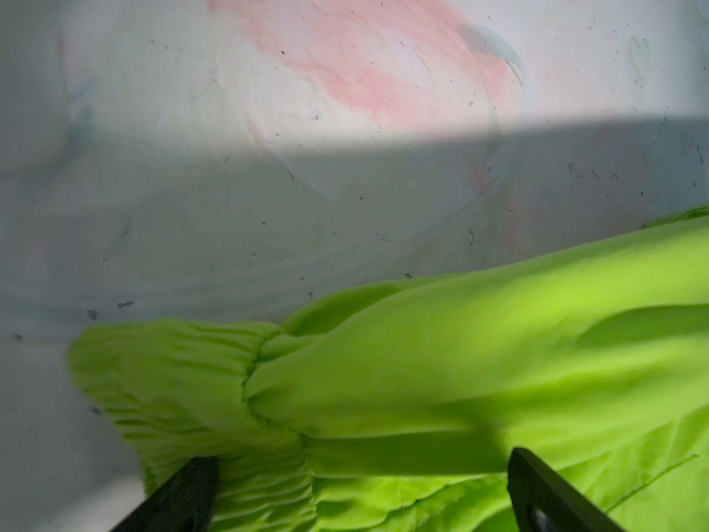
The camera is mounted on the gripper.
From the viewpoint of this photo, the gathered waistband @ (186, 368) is 9 cm away.
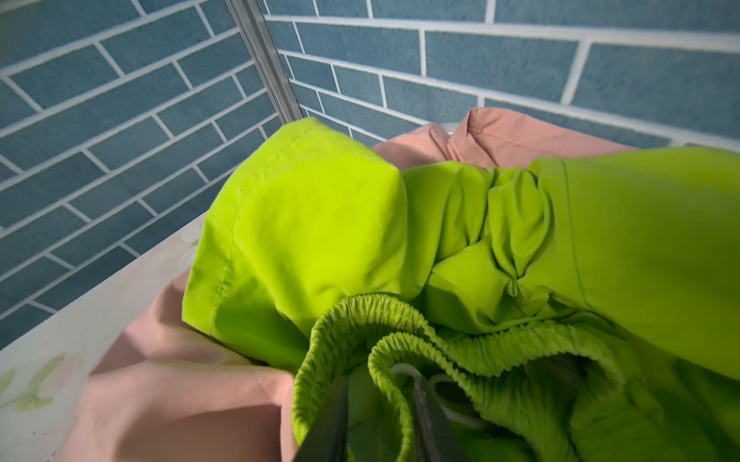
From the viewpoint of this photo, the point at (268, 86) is 43 cm away.
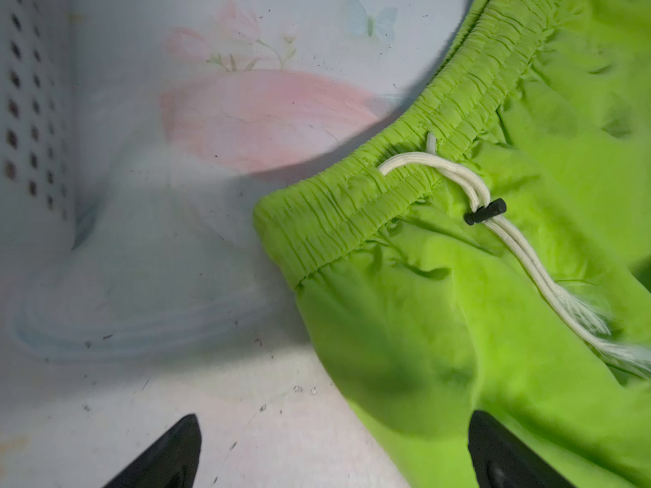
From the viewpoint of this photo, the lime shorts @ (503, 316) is 16 cm away.
